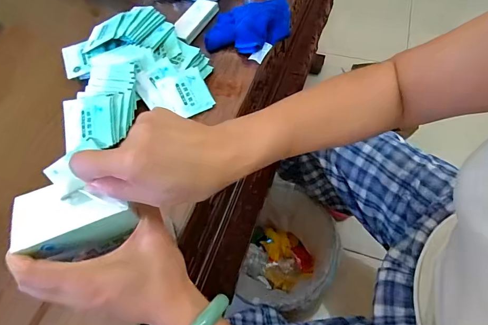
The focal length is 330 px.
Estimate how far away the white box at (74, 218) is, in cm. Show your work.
Endpoints: (11, 214), (135, 227)
Real size ≈ 10.9 cm
Size in the image = √((135 - 11)² + (227 - 214)²) = 125 px
Depth = focal length × real size / size in the image = 330 × 10.9 / 125 = 28.8 cm
